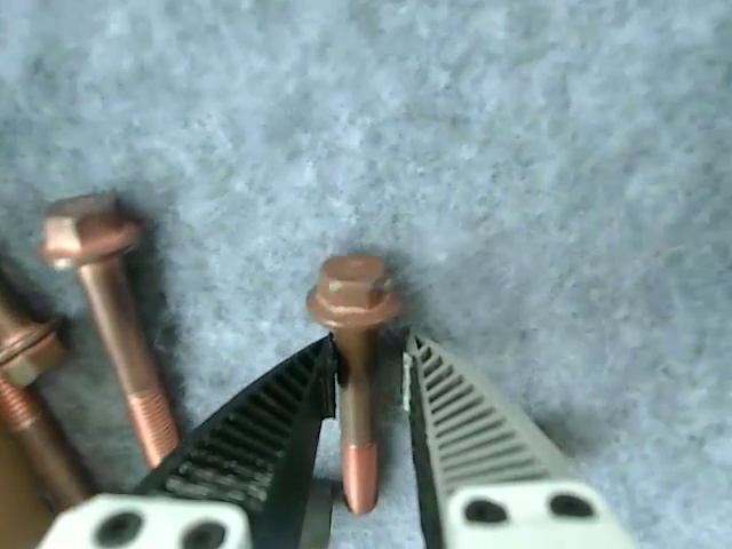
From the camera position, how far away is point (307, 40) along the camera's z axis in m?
0.10

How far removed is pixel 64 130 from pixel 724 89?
134mm

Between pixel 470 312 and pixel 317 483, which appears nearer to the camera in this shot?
pixel 470 312

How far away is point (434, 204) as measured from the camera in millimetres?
112

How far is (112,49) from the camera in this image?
10.2 cm

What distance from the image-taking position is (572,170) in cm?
10.8

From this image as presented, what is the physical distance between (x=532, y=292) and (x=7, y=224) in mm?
121

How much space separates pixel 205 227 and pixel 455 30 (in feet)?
0.22

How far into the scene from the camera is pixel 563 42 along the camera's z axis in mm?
98

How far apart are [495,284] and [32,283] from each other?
11.0 cm

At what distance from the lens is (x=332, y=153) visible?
0.11 meters

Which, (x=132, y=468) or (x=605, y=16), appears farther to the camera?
(x=132, y=468)

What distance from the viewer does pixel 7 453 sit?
5.36 inches

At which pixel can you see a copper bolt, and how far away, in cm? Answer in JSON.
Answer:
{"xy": [356, 344], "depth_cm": 11.3}

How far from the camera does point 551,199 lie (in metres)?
0.11

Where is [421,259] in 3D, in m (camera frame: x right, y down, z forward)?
(0.013, -0.003, 0.117)

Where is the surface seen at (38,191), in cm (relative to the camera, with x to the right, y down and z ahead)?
(-7.2, -1.8, 11.5)

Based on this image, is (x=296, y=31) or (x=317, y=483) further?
(x=317, y=483)
